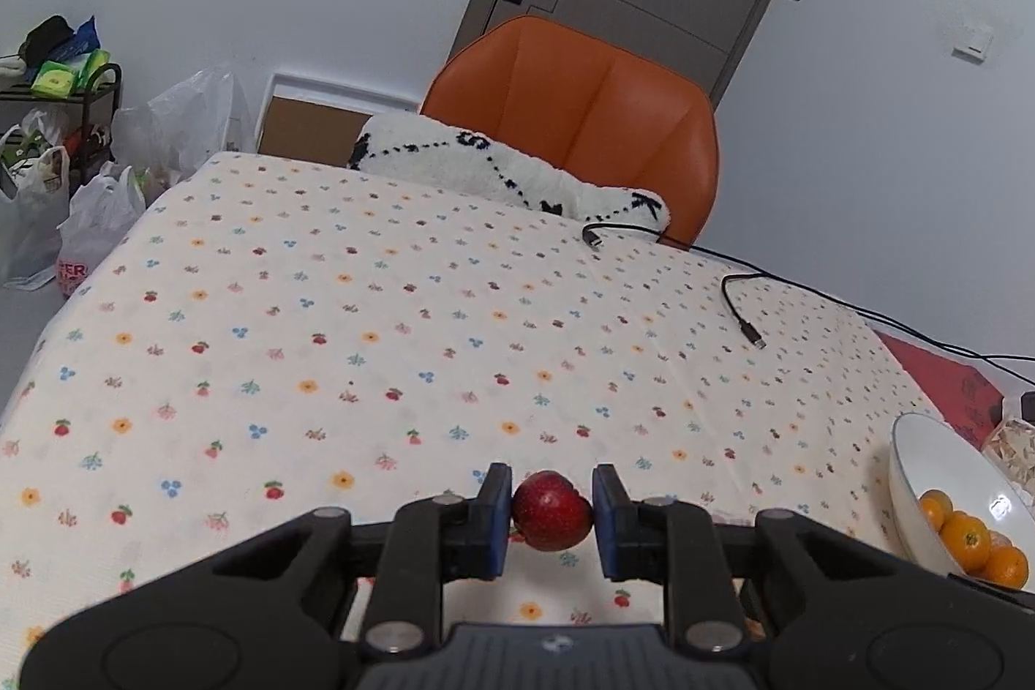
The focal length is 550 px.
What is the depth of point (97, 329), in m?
0.171
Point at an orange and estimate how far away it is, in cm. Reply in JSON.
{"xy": [964, 535], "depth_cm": 24.4}
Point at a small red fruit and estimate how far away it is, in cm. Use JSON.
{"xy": [554, 518], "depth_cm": 13.1}
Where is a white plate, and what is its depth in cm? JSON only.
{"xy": [927, 455], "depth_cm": 33.4}
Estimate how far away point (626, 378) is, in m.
0.302
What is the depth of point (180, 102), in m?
1.004
